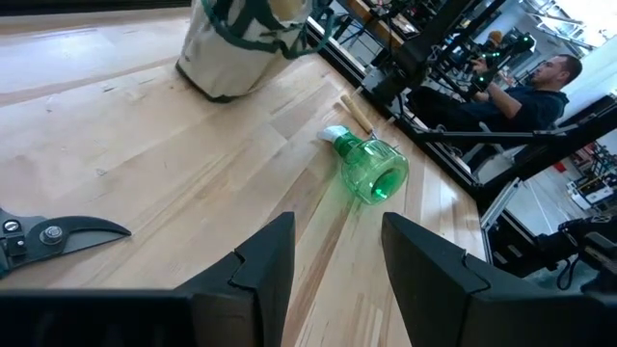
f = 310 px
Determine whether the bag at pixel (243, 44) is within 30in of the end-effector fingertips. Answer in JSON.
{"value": true}

